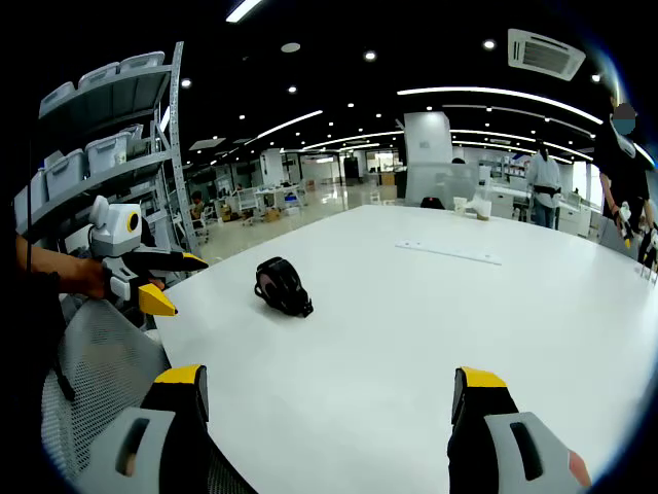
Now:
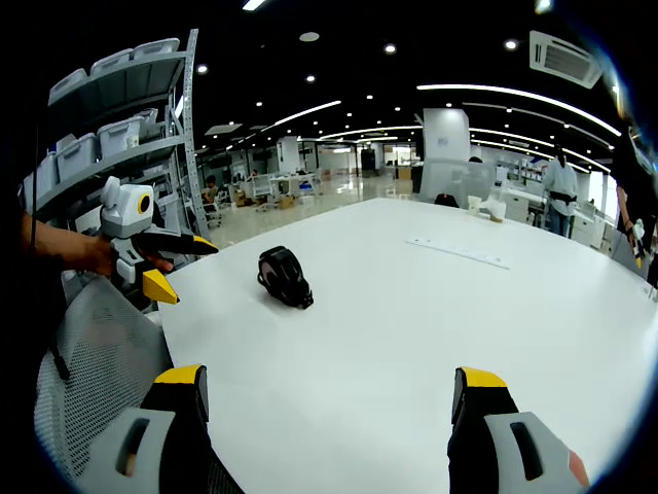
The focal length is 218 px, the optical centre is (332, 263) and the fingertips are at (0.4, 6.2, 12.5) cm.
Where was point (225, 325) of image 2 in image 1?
[226, 337]
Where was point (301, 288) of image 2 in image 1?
[300, 297]
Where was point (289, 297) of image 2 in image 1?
[288, 307]
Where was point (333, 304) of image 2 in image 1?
[332, 310]
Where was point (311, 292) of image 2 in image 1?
[310, 301]
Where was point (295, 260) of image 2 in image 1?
[293, 270]
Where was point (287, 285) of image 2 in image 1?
[286, 295]
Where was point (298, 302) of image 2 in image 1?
[298, 310]
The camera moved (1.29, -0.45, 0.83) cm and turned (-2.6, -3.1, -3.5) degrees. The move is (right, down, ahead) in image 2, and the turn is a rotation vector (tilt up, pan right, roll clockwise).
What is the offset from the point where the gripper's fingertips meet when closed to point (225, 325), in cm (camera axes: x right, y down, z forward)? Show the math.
In image 1: (226, 337)
Lens distortion: too large to triangulate
Depth ≈ 30.6 cm
Right of the camera ≈ -16.9 cm
Down from the camera ≈ 9.8 cm
From the fingertips = (right, down, depth) - fingertips = (-16.9, 9.8, 30.6) - (0.4, 6.2, 12.5) = (-17.3, 3.6, 18.1) cm
Would the fingertips close on that exact spot? no
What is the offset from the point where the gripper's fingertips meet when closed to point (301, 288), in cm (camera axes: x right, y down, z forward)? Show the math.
In image 1: (300, 297)
Lens distortion: small
Without the rotation = (300, 297) rotated by (2.6, 3.1, 3.5) degrees = (310, 285)
Shift in x = 310 - 301 = 9 px, too small to triangulate
Depth ≈ 34.0 cm
Right of the camera = (x - centre x) · depth / focal length = (301 - 332) · 34.0 / 218 = -4.8 cm
Down from the camera = (y - centre y) · depth / focal length = (288 - 263) · 34.0 / 218 = 3.9 cm
From the fingertips = (right, down, depth) - fingertips = (-4.8, 3.9, 34.0) - (0.4, 6.2, 12.5) = (-5.2, -2.3, 21.5) cm
Would the fingertips close on that exact spot? no
